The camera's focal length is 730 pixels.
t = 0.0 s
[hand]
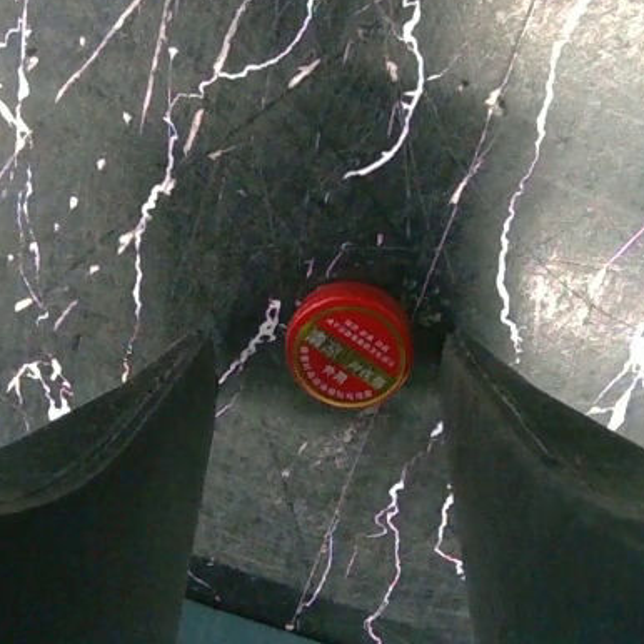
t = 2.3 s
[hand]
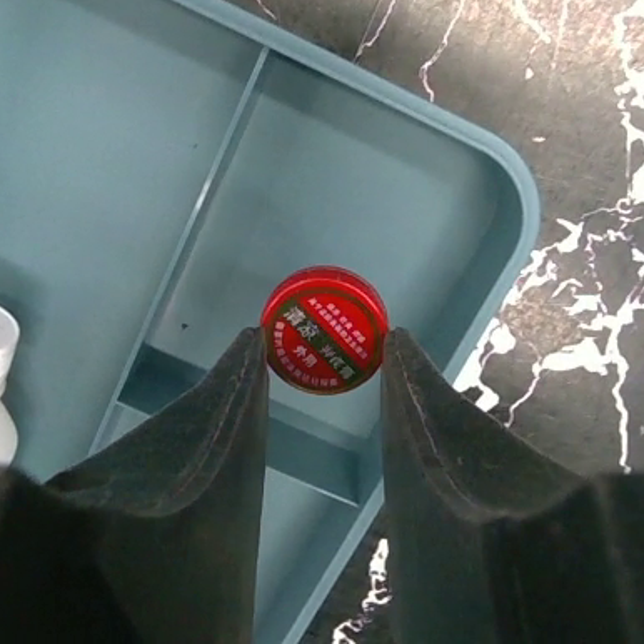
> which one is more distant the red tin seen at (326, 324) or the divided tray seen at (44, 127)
the divided tray
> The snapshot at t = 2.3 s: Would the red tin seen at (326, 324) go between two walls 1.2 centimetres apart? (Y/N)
N
